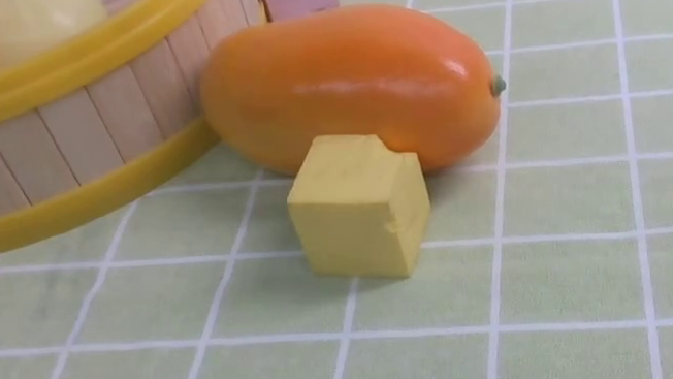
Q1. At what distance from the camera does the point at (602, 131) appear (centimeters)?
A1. 33.8cm

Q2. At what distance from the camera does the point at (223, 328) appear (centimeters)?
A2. 30.9cm

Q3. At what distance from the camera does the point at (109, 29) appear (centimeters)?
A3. 33.9cm

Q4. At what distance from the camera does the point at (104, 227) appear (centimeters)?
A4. 36.5cm

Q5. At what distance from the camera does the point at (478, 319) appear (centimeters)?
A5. 28.4cm

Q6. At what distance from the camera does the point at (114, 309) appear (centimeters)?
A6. 32.9cm

